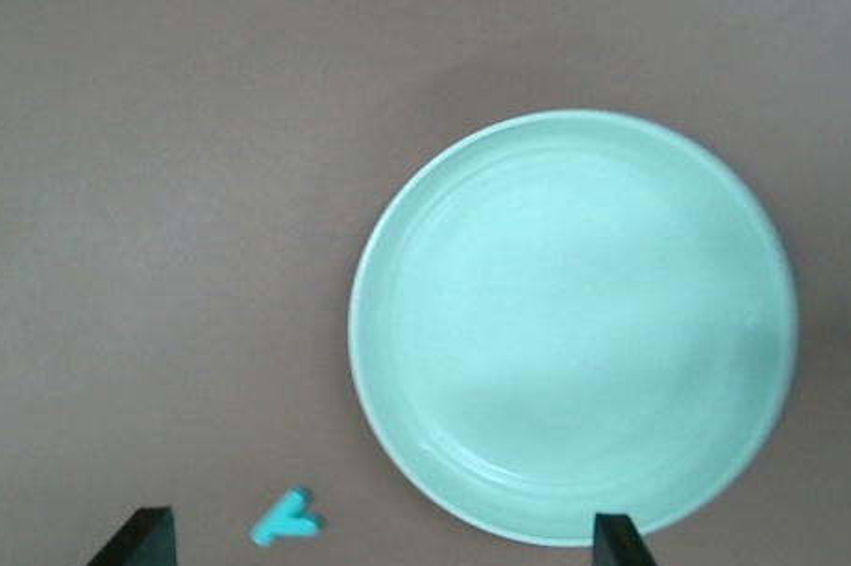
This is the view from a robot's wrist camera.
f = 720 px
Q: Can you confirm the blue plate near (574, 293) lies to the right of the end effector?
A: Yes.
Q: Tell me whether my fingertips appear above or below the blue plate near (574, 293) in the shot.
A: Below.
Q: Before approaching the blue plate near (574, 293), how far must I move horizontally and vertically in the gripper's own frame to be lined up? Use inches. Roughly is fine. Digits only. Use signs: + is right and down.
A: 3, -1
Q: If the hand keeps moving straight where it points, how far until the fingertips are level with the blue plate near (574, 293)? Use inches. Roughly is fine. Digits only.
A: 7
